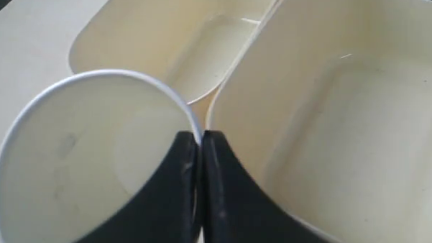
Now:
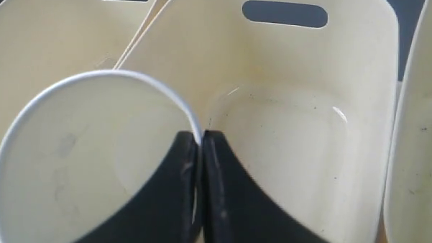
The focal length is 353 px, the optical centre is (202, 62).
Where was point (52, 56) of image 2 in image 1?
[176, 8]
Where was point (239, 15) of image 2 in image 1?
out of view
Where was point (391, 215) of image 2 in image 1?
out of view
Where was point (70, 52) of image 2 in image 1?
[189, 6]
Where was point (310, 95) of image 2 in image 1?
[425, 70]
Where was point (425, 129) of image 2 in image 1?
out of view
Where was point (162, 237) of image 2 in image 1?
on the gripper
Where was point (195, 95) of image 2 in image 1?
[310, 57]
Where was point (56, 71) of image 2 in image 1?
[177, 22]
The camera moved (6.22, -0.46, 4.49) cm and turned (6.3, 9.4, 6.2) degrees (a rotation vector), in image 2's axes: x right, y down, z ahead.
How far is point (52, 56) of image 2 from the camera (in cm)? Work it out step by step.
In image 1: (176, 8)
Lens distortion: small
With the camera's turn undone = (176, 8) rotated by (-6.3, -9.4, -6.2) degrees = (113, 53)
Disparity in x = 113 - 52 = 61 px
Pixels from centre = 113 - 202 = -89 px
Depth = (focal length * move right - pixels from centre * move ahead) / disparity = (353 * 6.22 - (-89) * 4.49) / 61 = (2195.66 - (-399.61)) / 61 = 2595.27 / 61 = 42.5 cm
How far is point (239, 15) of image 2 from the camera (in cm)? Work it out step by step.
In image 1: out of view, so can't triangulate
Depth: about 33.8 cm
